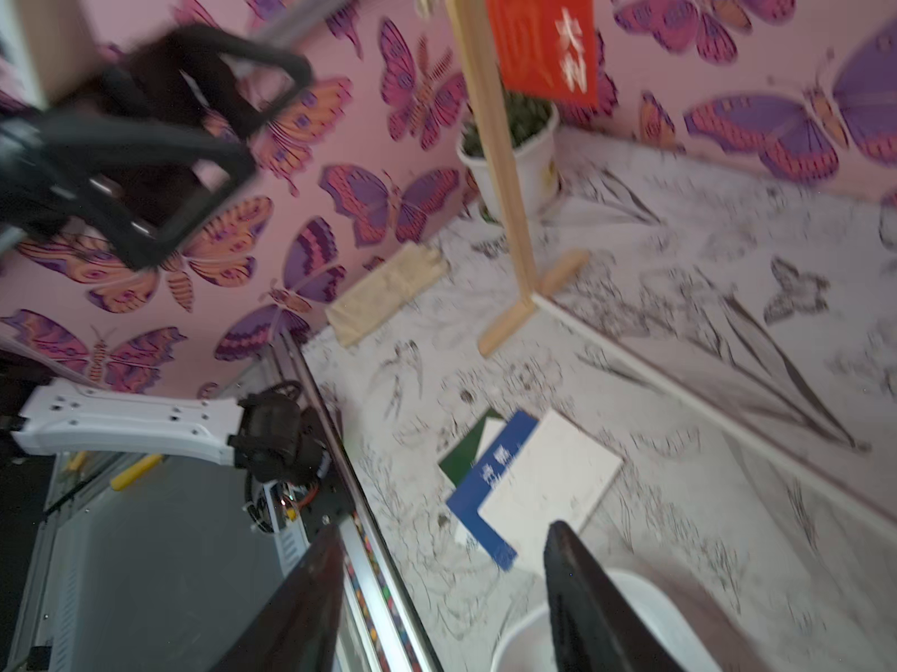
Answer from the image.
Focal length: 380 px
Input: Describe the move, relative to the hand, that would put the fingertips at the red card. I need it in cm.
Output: right: 6.6, up: 14.2, forward: 25.4
